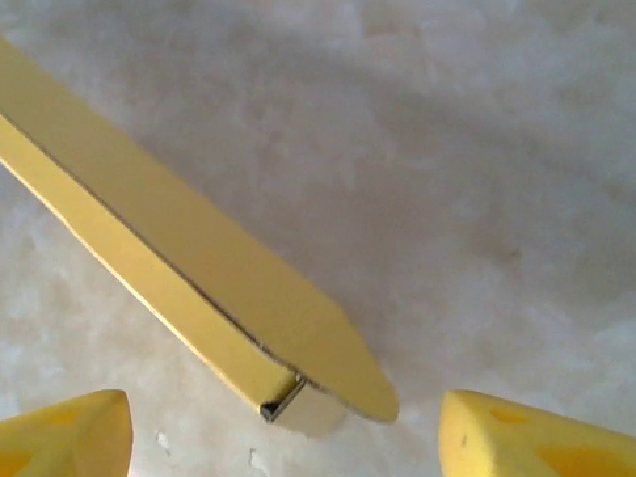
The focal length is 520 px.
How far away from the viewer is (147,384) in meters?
0.27

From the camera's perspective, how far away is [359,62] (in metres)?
0.29

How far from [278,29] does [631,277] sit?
8.84 inches

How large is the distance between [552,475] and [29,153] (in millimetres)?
163

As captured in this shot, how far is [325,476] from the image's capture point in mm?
241

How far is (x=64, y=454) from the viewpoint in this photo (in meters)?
0.07

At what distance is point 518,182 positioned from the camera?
25.3 centimetres

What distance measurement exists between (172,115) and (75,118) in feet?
0.51

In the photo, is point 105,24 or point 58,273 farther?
point 105,24

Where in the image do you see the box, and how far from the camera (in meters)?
(125, 215), 0.130 meters

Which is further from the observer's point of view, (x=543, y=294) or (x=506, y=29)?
(x=506, y=29)

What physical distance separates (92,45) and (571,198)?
0.999ft

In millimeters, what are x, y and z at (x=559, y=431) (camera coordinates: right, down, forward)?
(34, 28, 77)

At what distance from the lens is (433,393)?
0.24 metres

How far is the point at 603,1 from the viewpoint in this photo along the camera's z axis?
264mm

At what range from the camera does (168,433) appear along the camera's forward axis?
0.26m

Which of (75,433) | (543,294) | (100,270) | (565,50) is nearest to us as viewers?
(75,433)

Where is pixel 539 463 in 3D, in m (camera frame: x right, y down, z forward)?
(0.028, 0.029, 0.069)
